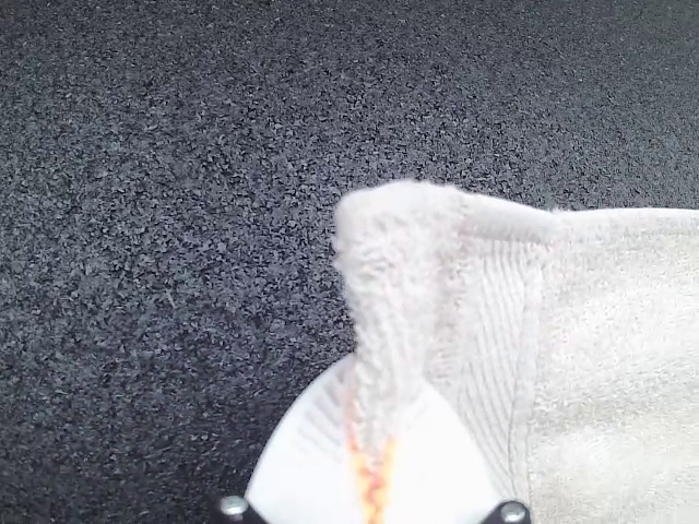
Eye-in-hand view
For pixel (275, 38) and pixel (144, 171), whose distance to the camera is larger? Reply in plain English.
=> The farther one is pixel (275, 38).
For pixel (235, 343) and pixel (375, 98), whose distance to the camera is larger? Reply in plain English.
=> The farther one is pixel (375, 98).
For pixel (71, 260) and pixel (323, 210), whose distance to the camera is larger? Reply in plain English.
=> The farther one is pixel (323, 210).
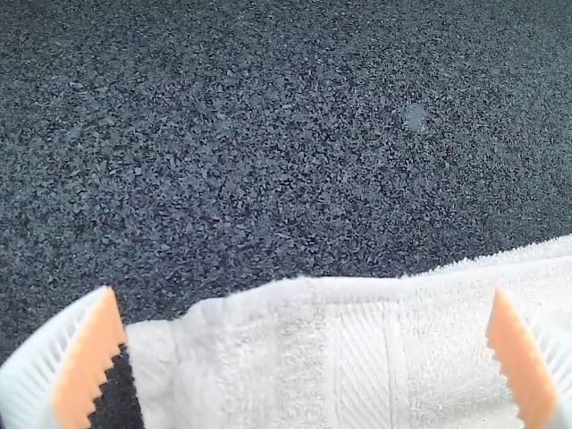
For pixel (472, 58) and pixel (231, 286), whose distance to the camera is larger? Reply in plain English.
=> The farther one is pixel (472, 58).
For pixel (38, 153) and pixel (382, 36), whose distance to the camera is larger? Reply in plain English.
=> The farther one is pixel (382, 36).
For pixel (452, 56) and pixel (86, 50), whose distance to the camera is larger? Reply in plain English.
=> The farther one is pixel (452, 56).
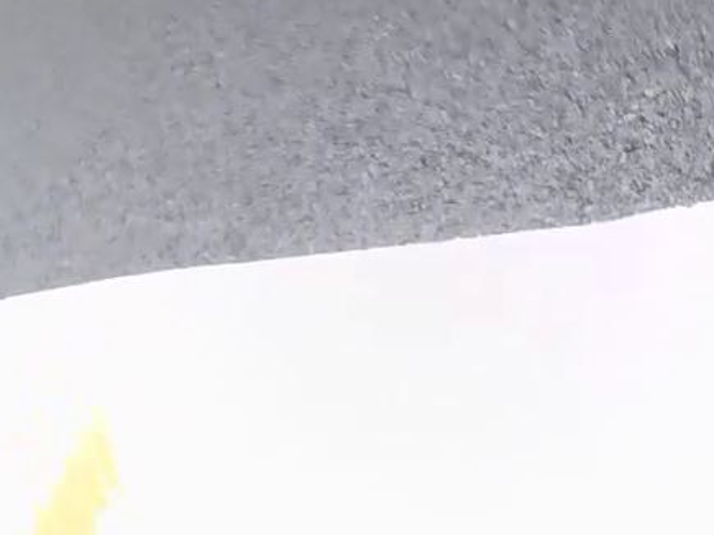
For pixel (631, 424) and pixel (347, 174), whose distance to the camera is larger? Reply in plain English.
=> The farther one is pixel (347, 174).
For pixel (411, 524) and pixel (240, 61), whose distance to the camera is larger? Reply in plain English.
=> The farther one is pixel (240, 61).
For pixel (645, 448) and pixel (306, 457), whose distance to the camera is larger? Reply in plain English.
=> The farther one is pixel (306, 457).
